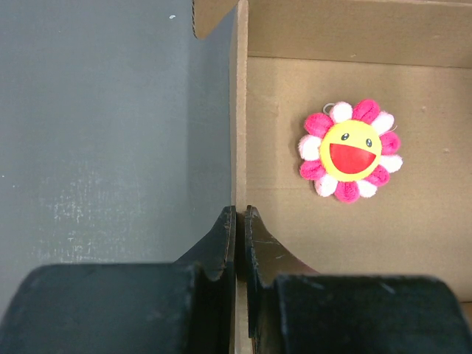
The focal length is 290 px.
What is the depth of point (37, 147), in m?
0.181
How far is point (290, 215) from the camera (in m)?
0.197
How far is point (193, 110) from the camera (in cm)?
19.5
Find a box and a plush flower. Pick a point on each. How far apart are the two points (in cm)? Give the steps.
Box: at (305, 54), depth ~ 19.5 cm
Plush flower: at (349, 147), depth ~ 18.3 cm
Offset in the image plane ~ 6.9 cm
Depth offset = 19.5 - 18.3 = 1.2 cm
Straight-line distance = sqrt(offset in the image plane**2 + depth offset**2) = sqrt(6.9**2 + 1.2**2) = 7.0 cm
